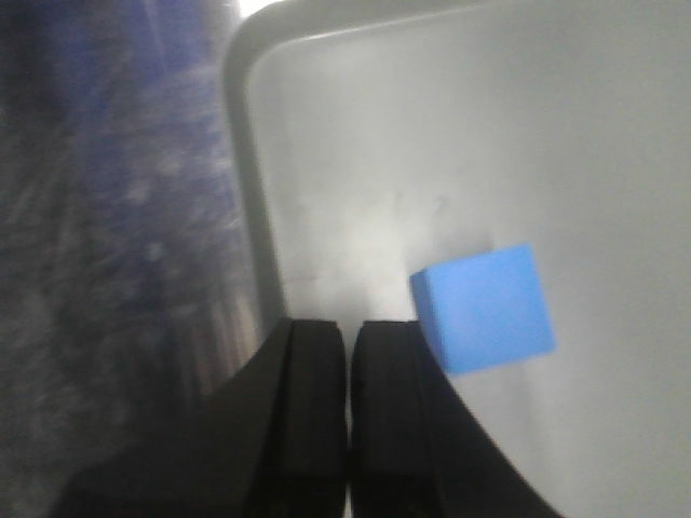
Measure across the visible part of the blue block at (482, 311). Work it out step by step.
Real size: about 3.4 cm
Endpoints: (468, 257), (496, 365)
Apparent size = sqrt((496 - 468)^2 + (365 - 257)^2) = 112 px
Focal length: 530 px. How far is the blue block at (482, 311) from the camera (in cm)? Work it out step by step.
Distance = focal length * real size / apparent size = 530 * 3.4 / 112 = 16.1 cm
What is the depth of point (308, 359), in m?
0.101
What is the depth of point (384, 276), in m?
0.204
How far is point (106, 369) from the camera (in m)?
0.200
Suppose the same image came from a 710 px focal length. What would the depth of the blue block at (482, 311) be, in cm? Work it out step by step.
Distance = focal length * real size / apparent size = 710 * 3.4 / 112 = 21.6 cm
